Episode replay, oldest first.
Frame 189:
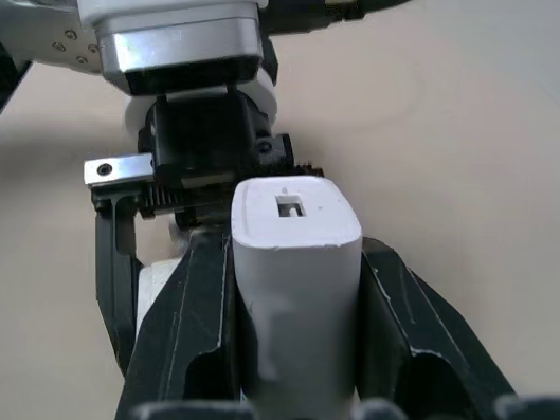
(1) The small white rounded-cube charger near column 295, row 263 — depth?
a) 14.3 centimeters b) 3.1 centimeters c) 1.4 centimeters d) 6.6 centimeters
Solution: d
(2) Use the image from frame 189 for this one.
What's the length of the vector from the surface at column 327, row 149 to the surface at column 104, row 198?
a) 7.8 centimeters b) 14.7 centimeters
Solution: b
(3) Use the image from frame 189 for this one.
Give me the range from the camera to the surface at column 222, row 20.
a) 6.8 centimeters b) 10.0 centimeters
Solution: b
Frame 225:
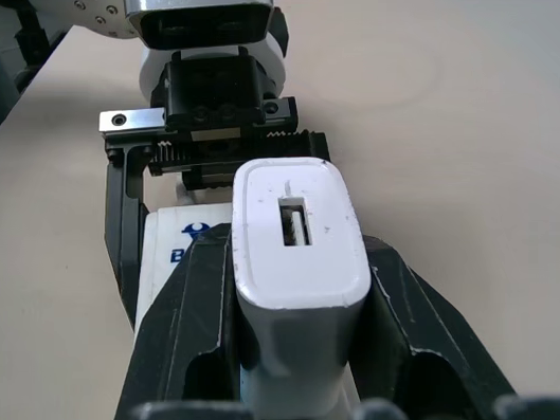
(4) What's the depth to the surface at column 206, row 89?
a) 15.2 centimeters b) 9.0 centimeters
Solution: a
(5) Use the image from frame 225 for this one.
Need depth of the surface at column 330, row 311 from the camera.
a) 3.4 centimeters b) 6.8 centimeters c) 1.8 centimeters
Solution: b
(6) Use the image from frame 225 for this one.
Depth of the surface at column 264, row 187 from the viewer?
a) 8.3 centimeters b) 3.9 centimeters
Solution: a
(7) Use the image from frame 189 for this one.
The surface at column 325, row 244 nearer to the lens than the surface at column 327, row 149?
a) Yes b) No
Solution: a
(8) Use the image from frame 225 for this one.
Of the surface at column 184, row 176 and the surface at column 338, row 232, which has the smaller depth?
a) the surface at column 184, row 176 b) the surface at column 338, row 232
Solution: b
